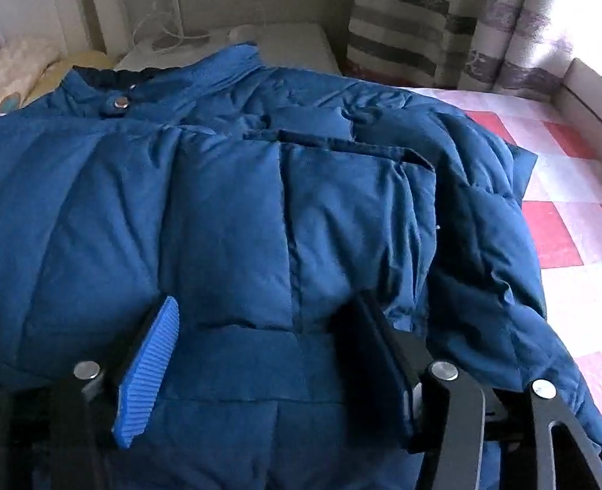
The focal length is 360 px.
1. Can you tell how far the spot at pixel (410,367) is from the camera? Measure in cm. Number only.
7.9
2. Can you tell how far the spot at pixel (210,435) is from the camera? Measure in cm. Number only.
9.1
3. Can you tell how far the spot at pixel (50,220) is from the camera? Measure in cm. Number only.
12.3
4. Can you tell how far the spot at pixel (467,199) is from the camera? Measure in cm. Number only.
13.2
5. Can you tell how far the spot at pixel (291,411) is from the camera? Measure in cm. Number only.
9.7
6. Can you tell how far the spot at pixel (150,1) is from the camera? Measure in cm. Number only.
74.1
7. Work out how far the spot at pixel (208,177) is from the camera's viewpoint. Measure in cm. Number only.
13.3
